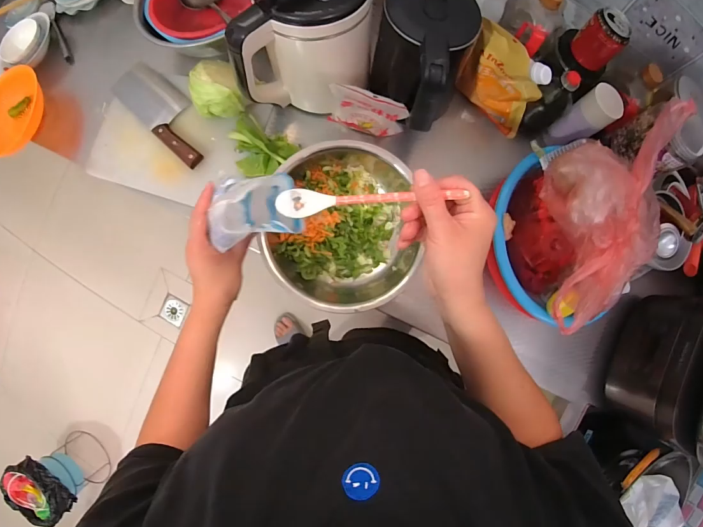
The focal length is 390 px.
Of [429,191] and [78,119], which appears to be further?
[78,119]

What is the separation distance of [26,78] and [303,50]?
2.387ft

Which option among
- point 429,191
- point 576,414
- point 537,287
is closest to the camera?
point 429,191

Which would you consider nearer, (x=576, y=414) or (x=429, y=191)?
(x=429, y=191)

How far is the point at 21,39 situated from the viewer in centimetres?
57.3

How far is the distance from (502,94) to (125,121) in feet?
2.311

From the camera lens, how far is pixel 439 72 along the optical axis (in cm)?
42.2

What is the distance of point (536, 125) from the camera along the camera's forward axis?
647 mm

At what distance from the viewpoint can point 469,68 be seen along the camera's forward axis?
60.0cm

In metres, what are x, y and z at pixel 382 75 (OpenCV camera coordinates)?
(0.058, -0.304, 0.585)

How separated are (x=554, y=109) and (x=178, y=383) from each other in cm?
71.6

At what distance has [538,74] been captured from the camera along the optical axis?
1.557 ft

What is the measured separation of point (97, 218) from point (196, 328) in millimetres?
1368

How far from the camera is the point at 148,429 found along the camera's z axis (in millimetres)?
367

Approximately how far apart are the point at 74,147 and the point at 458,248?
85.4 centimetres

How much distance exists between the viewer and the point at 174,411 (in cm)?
38.2

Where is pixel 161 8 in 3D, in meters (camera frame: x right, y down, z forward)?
(-0.364, -0.525, 0.600)

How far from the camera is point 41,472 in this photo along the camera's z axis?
967 mm

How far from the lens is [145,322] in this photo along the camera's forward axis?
1.395 metres

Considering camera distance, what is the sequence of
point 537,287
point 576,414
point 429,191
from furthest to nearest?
1. point 576,414
2. point 537,287
3. point 429,191

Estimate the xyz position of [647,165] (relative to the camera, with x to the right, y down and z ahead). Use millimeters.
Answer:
(373, -117, 371)

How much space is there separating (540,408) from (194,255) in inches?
16.14

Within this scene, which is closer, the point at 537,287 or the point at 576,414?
the point at 537,287
